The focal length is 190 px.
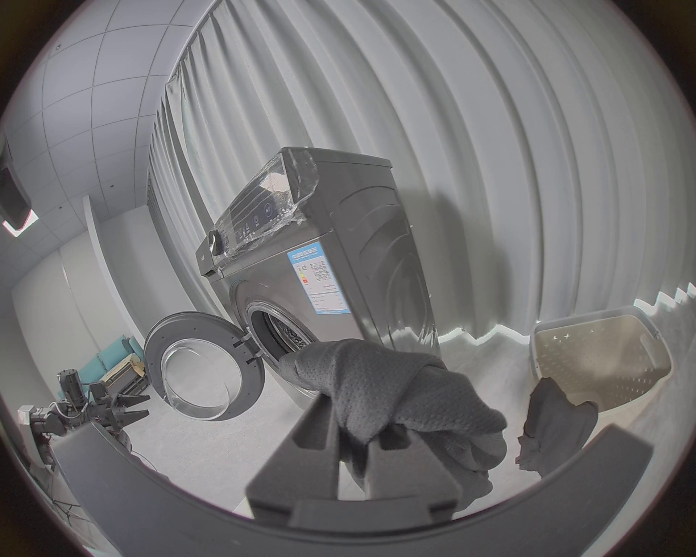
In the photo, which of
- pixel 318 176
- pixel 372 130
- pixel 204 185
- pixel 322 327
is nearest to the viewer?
pixel 318 176

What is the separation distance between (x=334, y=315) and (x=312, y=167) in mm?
206

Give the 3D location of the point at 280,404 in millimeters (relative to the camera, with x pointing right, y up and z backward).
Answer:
(-358, -674, -846)

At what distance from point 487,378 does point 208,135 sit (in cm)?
205.9

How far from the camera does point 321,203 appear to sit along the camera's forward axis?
0.23 meters

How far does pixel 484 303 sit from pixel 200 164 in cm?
201.4

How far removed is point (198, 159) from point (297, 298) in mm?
1608

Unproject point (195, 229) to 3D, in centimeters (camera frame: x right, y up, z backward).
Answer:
(-124.3, 39.5, -125.1)

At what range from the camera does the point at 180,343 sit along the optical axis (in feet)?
1.52

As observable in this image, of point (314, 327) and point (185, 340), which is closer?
point (314, 327)

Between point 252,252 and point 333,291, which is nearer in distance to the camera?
point 333,291

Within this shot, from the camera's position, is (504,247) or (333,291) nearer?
(333,291)

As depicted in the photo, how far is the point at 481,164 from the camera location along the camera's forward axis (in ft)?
1.68

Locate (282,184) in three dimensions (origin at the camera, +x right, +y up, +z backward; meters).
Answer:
(-0.080, 0.113, -0.207)

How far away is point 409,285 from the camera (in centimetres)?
44.7

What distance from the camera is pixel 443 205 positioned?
622mm

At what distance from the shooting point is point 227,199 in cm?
111.6

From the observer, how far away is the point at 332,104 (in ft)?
2.00

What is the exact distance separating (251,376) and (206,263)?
0.41 m

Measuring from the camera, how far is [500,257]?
618mm

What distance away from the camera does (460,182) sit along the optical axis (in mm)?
534

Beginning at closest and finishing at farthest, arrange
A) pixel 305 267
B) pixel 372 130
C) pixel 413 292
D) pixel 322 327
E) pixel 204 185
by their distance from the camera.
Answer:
pixel 305 267, pixel 322 327, pixel 413 292, pixel 372 130, pixel 204 185

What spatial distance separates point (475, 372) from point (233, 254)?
92.3 cm
